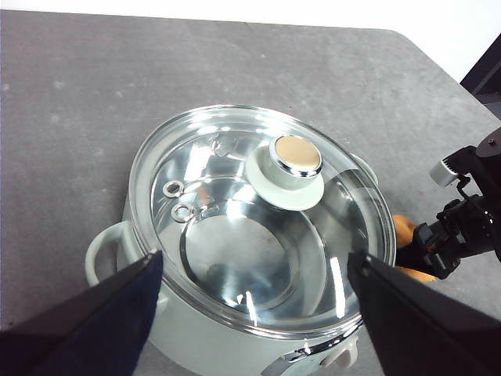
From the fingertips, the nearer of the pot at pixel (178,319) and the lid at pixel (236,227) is the pot.
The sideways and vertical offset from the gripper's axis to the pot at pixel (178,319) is 5.6 cm left and 10.7 cm down.
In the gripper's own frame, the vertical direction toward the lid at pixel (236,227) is down.
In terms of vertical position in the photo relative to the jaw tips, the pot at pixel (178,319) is further down.
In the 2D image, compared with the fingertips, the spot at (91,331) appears lower.
